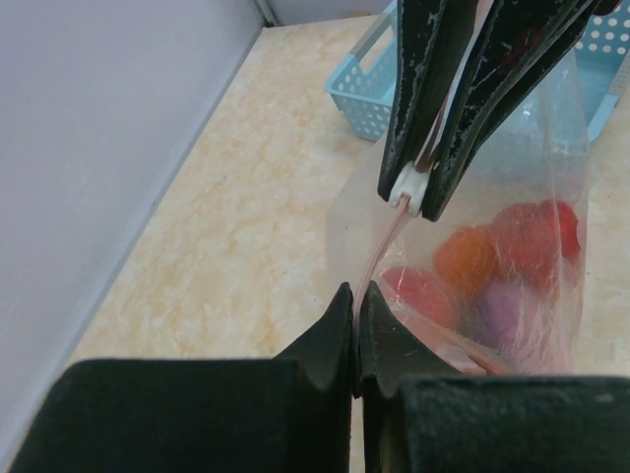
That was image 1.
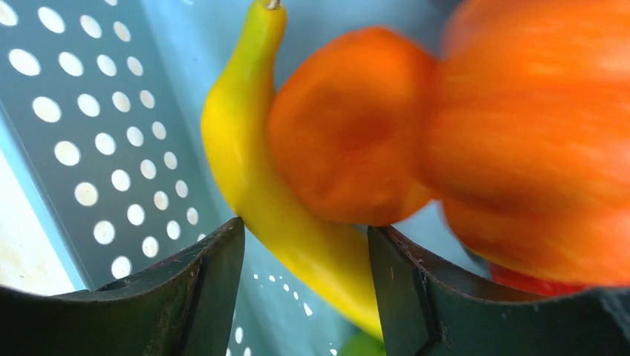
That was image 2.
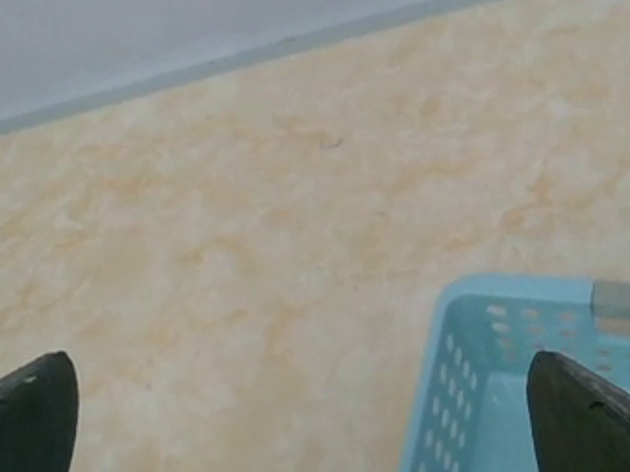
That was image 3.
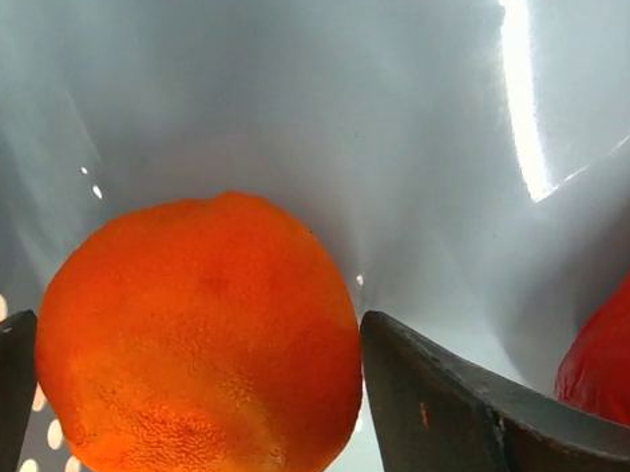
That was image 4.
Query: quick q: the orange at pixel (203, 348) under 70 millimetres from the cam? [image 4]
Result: Nope.
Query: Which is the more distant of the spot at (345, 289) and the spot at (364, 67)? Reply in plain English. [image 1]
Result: Comparing the spot at (345, 289) with the spot at (364, 67), the object at greater depth is the spot at (364, 67).
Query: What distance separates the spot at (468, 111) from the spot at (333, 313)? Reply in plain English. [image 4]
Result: A string stretched from the spot at (468, 111) to the spot at (333, 313) would measure 54 millimetres.
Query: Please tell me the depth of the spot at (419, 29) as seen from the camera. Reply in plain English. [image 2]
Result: Along the camera's viewing axis, the spot at (419, 29) is 139 millimetres out.
